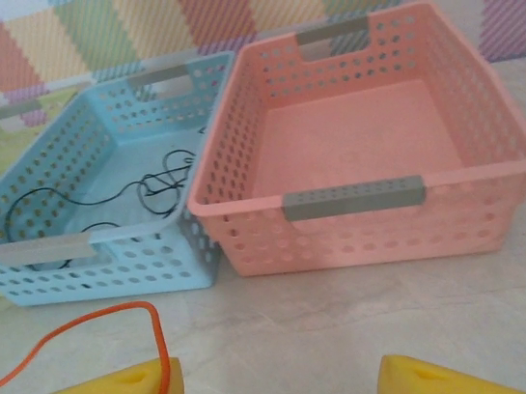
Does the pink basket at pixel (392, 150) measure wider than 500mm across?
no

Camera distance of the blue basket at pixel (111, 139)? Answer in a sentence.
The scene depth at the blue basket at pixel (111, 139) is 512mm.

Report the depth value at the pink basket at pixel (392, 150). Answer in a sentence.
Seen from the camera, the pink basket at pixel (392, 150) lies at a depth of 361mm.

